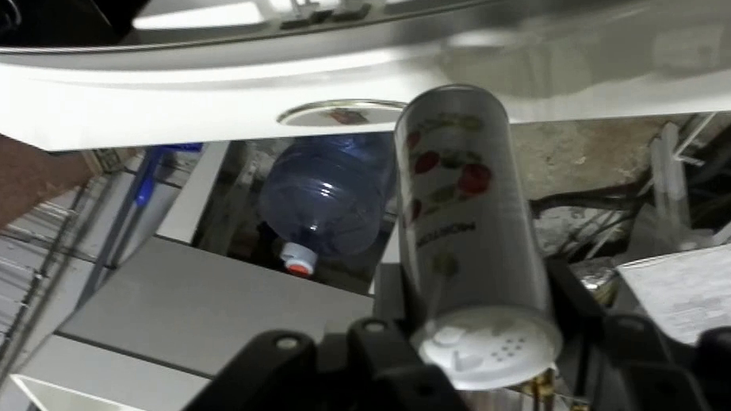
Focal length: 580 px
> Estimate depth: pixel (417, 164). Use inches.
around 6.8 in
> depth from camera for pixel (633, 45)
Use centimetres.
around 25.5 cm
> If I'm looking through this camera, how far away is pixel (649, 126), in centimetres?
around 105.4 cm
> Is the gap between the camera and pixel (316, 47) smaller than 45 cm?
yes
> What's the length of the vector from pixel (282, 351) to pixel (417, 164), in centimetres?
around 8.0 cm
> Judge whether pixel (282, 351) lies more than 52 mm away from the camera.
yes
